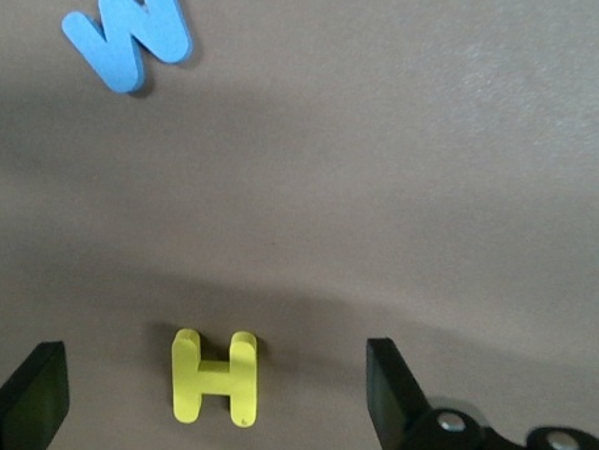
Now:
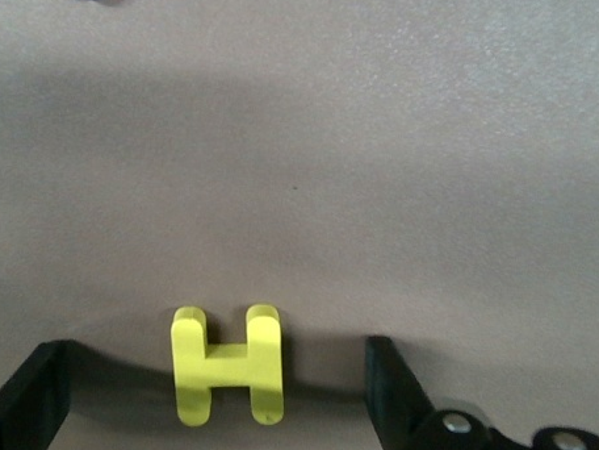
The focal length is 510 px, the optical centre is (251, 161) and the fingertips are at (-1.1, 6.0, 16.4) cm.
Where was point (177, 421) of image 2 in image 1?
[172, 417]
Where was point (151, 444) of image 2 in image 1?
[148, 434]
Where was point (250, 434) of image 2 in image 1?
[229, 433]
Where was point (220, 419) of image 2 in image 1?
[206, 418]
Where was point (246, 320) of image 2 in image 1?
[231, 342]
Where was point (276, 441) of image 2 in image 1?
[250, 439]
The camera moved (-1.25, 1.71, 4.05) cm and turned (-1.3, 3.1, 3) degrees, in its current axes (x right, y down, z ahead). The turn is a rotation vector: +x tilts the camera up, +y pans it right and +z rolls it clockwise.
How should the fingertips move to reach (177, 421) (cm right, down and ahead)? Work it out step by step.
Same point in image 1: (172, 417)
Lens distortion: small
With the camera's turn undone = (172, 417) rotated by (1.3, -3.1, -3) degrees = (158, 409)
Disparity in x = 158 - 177 = -19 px
Pixels from centre = 158 - 251 = -93 px
Depth = (focal length * move right - pixels from centre * move ahead) / disparity = (510 * (-1.25) - (-93) * 4.05) / (-19) = (-637.5 - (-376.65)) / (-19) = -260.85 / (-19) = 13.7 cm
Right of the camera = (x - centre x) * depth / focal length = (177 - 251) * 13.7 / 510 = -2.0 cm
Down from the camera = (y - centre y) * depth / focal length = (421 - 161) * 13.7 / 510 = 7.0 cm
Offset = (right, down, depth) - fingertips = (-2.0, 7.0, 13.7) - (-1.1, 6.0, 16.4) = (-0.9, 1.0, -2.7) cm
Between the fingers? maybe
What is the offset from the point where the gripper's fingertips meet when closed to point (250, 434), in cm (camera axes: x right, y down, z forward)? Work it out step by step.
Same point in image 1: (229, 433)
Lens distortion: small
With the camera's turn undone = (229, 433) rotated by (1.3, -3.1, -3) degrees = (216, 421)
Disparity in x = 216 - 250 = -34 px
Pixels from centre = 216 - 251 = -35 px
Depth = (focal length * move right - pixels from centre * move ahead) / disparity = (510 * (-1.25) - (-35) * 4.05) / (-34) = (-637.5 - (-141.75)) / (-34) = -495.75 / (-34) = 14.6 cm
Right of the camera = (x - centre x) * depth / focal length = (250 - 251) * 14.6 / 510 = 0.0 cm
Down from the camera = (y - centre y) * depth / focal length = (434 - 161) * 14.6 / 510 = 7.8 cm
Offset = (right, down, depth) - fingertips = (0.0, 7.8, 14.6) - (-1.1, 6.0, 16.4) = (1.1, 1.8, -1.8) cm
Between the fingers? maybe
